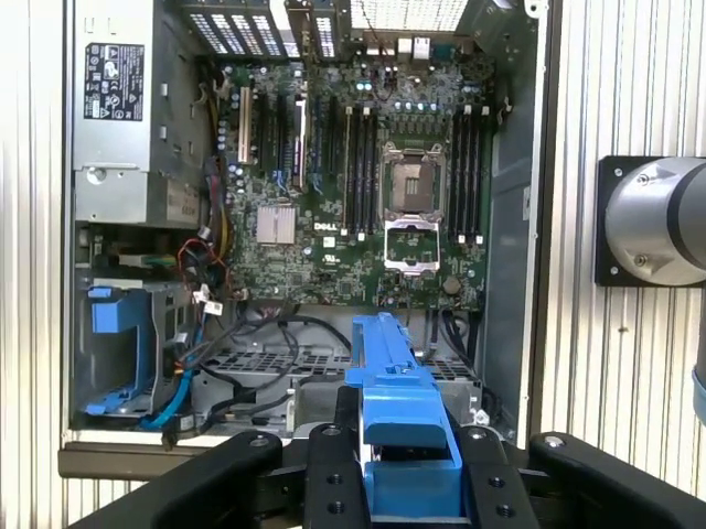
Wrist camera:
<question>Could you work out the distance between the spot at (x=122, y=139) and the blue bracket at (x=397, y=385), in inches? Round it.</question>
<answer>roughly 14in</answer>
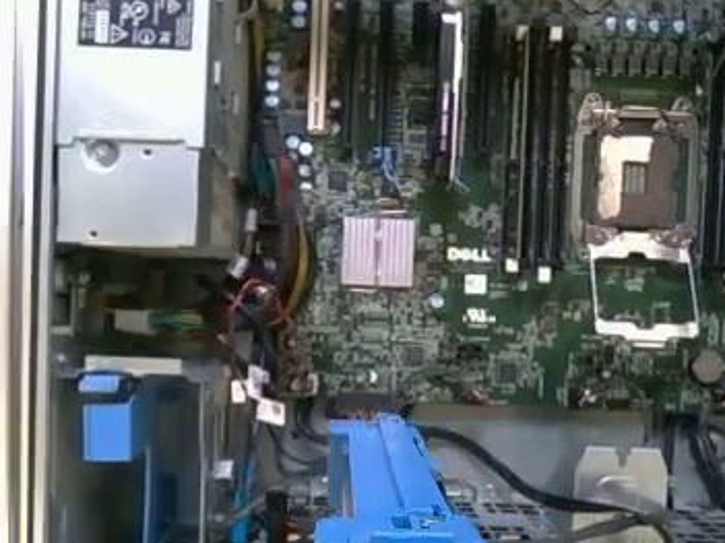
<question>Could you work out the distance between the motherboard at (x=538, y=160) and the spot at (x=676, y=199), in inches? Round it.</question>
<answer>roughly 4in</answer>
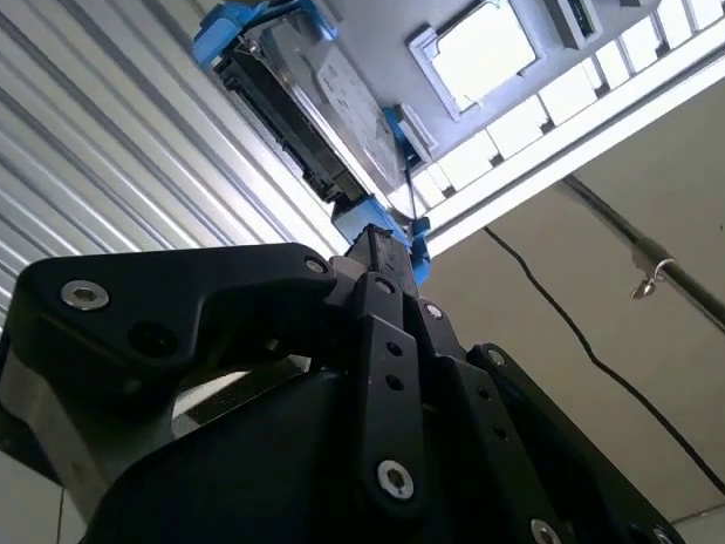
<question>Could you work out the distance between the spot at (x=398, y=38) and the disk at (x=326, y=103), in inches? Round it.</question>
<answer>roughly 5in</answer>
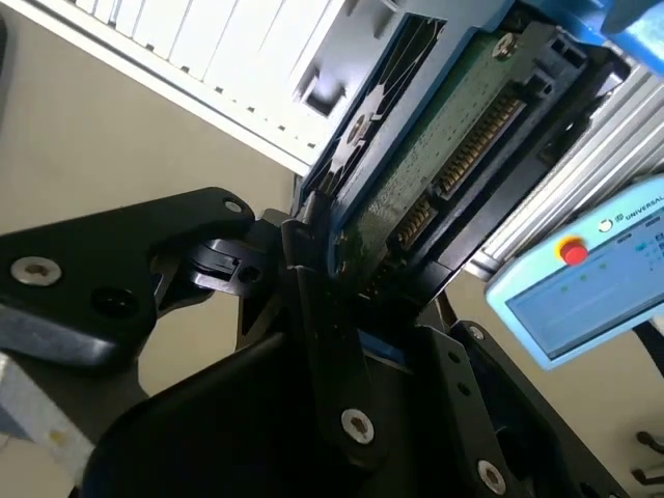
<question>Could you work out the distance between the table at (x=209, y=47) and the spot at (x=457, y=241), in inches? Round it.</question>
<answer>roughly 17in</answer>
